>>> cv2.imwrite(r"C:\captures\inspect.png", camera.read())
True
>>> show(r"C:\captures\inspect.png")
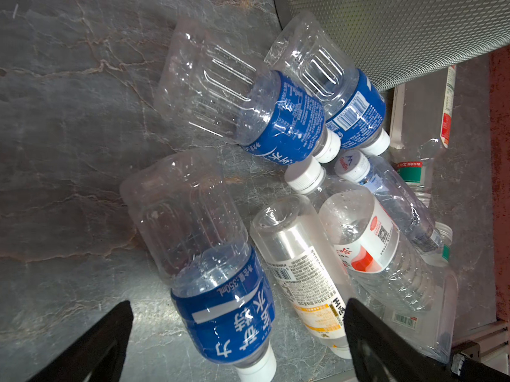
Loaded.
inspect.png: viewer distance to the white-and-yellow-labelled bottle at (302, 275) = 17 cm
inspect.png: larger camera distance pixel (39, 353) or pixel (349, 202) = pixel (349, 202)
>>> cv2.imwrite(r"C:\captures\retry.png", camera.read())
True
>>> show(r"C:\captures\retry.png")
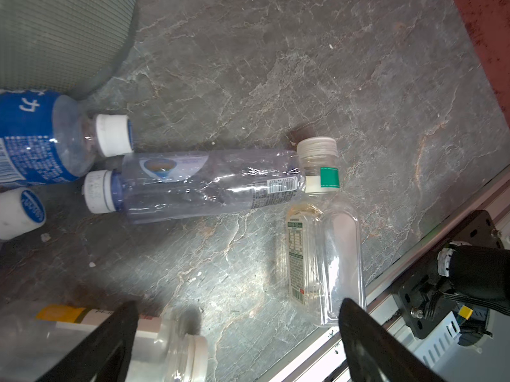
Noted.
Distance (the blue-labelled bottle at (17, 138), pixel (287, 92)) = 25 cm
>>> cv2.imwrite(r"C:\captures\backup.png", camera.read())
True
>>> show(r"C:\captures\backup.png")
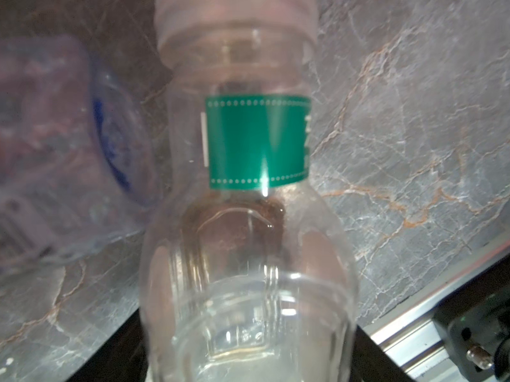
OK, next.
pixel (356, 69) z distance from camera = 9 cm
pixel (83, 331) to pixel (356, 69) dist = 17 cm
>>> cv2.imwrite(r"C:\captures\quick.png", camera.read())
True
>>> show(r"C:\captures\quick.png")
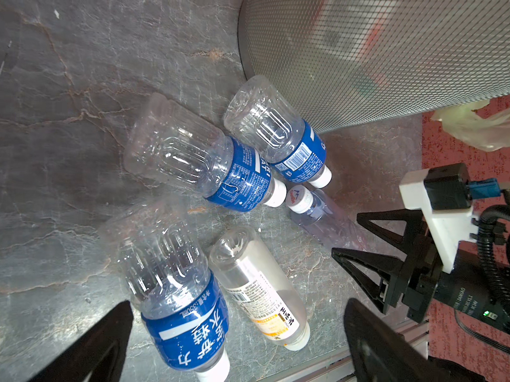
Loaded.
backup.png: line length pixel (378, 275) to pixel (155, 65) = 15 cm
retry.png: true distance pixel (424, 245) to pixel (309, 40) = 30 cm
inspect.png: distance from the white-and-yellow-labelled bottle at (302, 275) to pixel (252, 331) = 6 cm
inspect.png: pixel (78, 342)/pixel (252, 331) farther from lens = pixel (252, 331)
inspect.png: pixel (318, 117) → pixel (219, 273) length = 13 cm
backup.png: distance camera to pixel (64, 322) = 10 cm
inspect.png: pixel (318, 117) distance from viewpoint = 17 cm
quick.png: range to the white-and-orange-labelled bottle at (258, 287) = 21 cm
